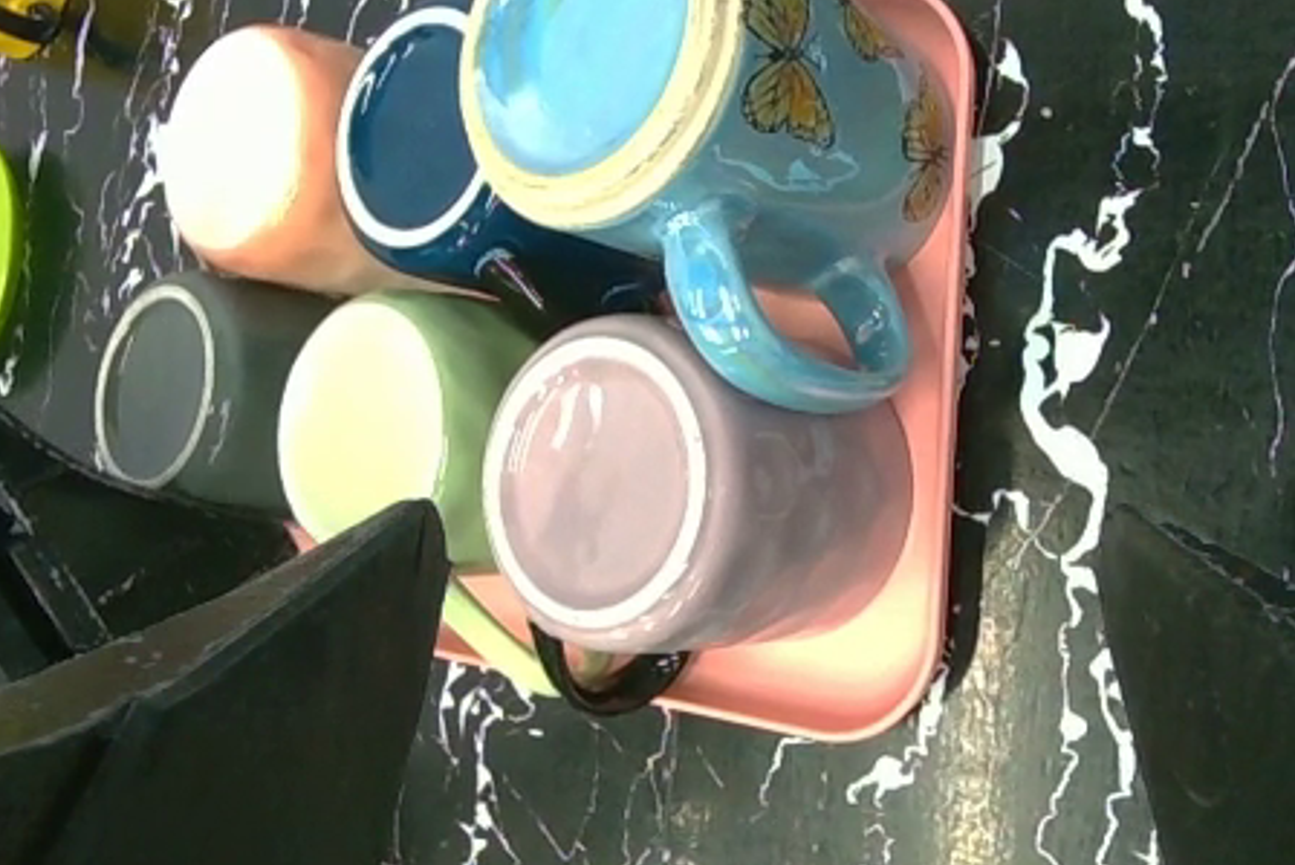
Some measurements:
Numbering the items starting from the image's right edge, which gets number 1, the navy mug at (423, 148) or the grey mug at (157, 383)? the navy mug
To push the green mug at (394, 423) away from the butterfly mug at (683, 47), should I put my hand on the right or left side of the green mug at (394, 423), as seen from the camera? right
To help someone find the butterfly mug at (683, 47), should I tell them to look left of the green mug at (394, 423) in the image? no
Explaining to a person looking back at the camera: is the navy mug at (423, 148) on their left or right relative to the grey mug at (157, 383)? left
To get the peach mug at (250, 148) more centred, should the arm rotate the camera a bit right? no
